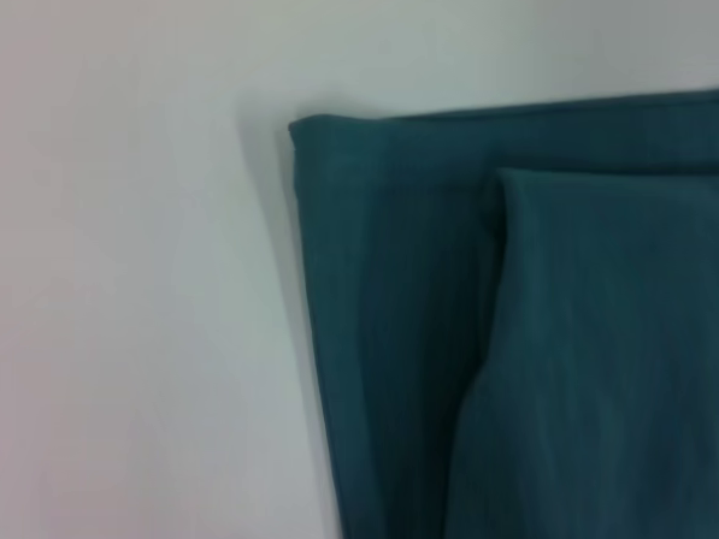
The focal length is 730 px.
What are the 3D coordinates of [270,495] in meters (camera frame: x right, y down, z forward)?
(-0.023, 0.060, 0.194)

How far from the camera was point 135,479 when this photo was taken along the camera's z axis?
7.31 inches

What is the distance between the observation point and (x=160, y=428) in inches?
7.45

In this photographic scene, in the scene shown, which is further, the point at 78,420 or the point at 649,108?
the point at 649,108

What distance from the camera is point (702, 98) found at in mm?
250

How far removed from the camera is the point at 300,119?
204 mm

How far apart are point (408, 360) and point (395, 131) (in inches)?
2.65

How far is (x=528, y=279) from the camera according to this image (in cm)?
19.4

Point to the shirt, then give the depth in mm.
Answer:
(576,362), 198 mm

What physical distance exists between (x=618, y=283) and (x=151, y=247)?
13.0 centimetres

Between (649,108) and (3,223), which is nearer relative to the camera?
(3,223)

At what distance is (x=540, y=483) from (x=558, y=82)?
0.126 meters

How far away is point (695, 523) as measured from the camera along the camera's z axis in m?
0.207

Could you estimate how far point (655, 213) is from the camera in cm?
22.1

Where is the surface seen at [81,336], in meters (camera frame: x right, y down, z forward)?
(-0.071, 0.017, 0.188)

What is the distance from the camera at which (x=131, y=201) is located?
196mm

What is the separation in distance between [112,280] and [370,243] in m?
0.071
